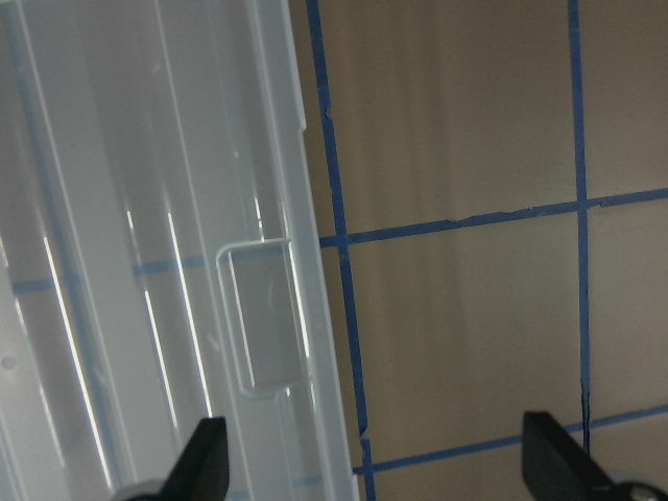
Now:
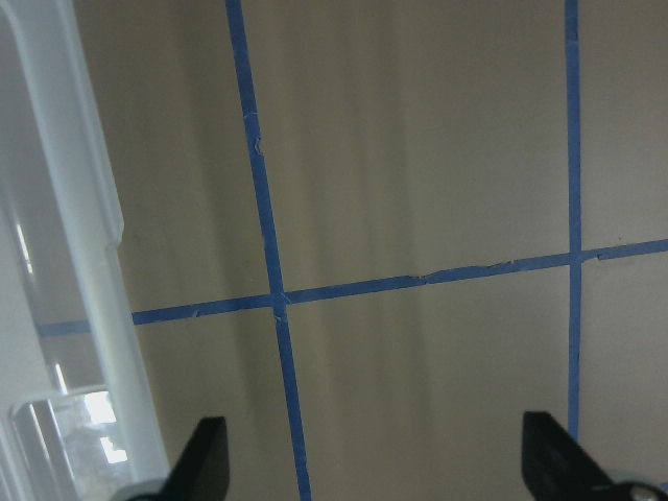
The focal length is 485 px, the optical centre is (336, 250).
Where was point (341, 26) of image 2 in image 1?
[394, 17]
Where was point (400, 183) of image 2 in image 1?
[440, 142]
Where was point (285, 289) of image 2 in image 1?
[348, 231]
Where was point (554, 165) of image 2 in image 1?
[563, 128]
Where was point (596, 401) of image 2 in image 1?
[603, 329]
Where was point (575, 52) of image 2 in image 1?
[576, 37]
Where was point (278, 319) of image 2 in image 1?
[341, 257]
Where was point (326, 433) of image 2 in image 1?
[380, 357]
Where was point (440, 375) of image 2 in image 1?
[474, 306]
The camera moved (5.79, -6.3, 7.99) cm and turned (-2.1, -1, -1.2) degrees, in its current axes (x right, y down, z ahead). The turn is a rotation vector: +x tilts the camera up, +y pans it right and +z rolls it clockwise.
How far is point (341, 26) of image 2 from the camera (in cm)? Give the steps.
In image 1: (394, 17)
Lens distortion: small
Without the rotation = (394, 17) rotated by (2.1, 1, 1.2) degrees = (409, -4)
Disparity in x = 409 - 341 = 68 px
Pixels from centre = 409 - 336 = 73 px
Depth = (focal length * move right - pixels from centre * move ahead) / disparity = (485 * 5.79 - 73 * 7.99) / 68 = (2808.15 - 583.27) / 68 = 2224.88 / 68 = 32.7 cm
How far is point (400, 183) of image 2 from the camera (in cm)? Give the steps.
In image 1: (440, 142)
Lens distortion: small
Without the rotation = (440, 142) rotated by (2.1, 1, 1.2) degrees = (452, 125)
Disparity in y = 125 - 183 = -58 px
Pixels from centre = 125 - 250 = -125 px
Depth = (focal length * move down - pixels from centre * move ahead) / disparity = (485 * (-6.3) - (-125) * 7.99) / (-58) = (-3055.5 - (-998.75)) / (-58) = -2056.75 / (-58) = 35.5 cm
